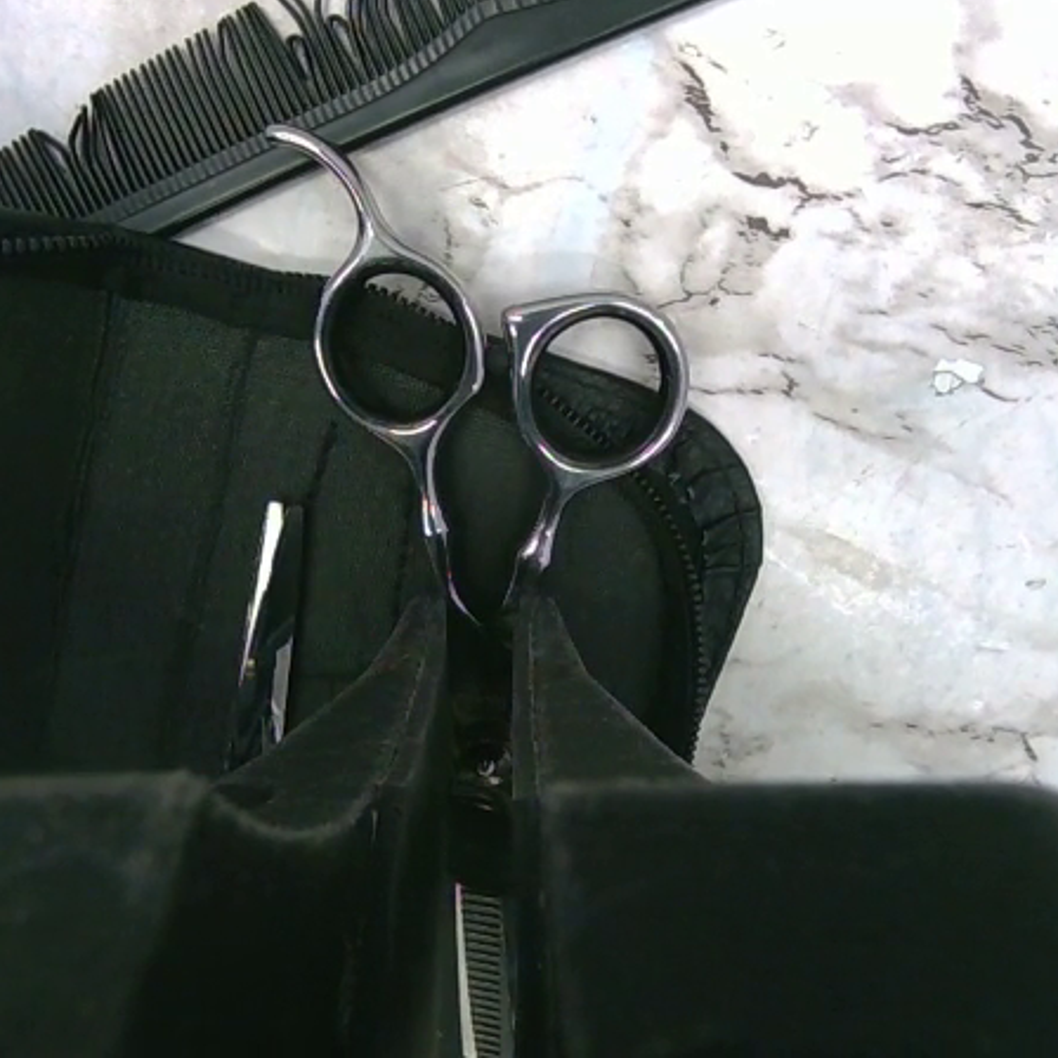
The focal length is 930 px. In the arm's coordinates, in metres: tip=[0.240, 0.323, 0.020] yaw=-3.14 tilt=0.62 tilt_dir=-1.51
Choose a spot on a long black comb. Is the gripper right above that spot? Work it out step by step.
Long black comb: pixel (466, 8)
Going straight down, the gripper lands at: (492, 608)
Gap right in the image ~ -0.002 m
Gap up in the image ~ 0.090 m
Image right, in the arm's axes = (cos(yaw), sin(yaw)) = (cos(-3.14), sin(-3.14)) = (-1.000, -0.002)
Image up, in the arm's axes = (-sin(yaw), cos(yaw)) = (0.002, -1.000)
Move = gap right * image right + gap up * image up = -0.002 * (-1.000, -0.002) + 0.090 * (0.002, -1.000) = (0.002, -0.090) m
Target = tip + move = (0.240, 0.323) + (0.002, -0.090) = (0.242, 0.233) m
Distance to move = sqrt(0.002**2 + (-0.090)**2) = 0.090 m
Lined up (within 0.02 m)? 0.090 >= 0.02, so no
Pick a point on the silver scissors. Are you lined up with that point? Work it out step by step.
Silver scissors: pixel (530, 324)
Going straight down, the gripper lands at: (492, 608)
Gap right in the image ~ 0.006 m
Gap up in the image ~ 0.047 m
Image right, in the arm's axes = (cos(yaw), sin(yaw)) = (cos(-3.14), sin(-3.14)) = (-1.000, -0.002)
Image up, in the arm's axes = (-sin(yaw), cos(yaw)) = (0.002, -1.000)
Move = gap right * image right + gap up * image up = 0.006 * (-1.000, -0.002) + 0.047 * (0.002, -1.000) = (-0.006, -0.047) m
Target = tip + move = (0.240, 0.323) + (-0.006, -0.047) = (0.234, 0.276) m
Distance to move = sqrt((-0.006)**2 + (-0.047)**2) = 0.047 m
Lined up (within 0.02 m)? 0.047 >= 0.02, so no
